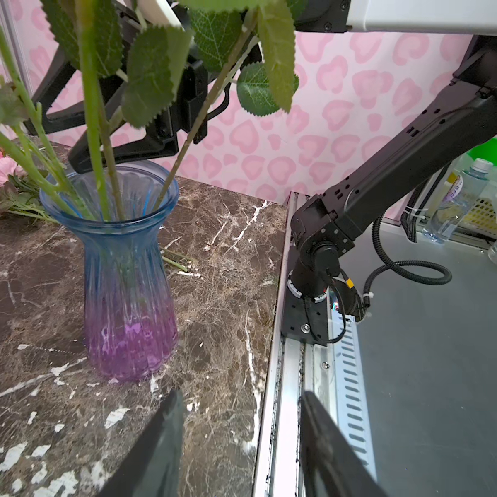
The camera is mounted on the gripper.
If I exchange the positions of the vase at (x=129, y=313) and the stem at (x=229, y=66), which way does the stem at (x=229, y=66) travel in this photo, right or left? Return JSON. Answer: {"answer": "left"}
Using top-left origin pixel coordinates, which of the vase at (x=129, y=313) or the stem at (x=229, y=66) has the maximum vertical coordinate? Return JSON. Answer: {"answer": "the vase"}
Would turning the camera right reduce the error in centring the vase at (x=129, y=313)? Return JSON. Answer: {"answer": "no"}
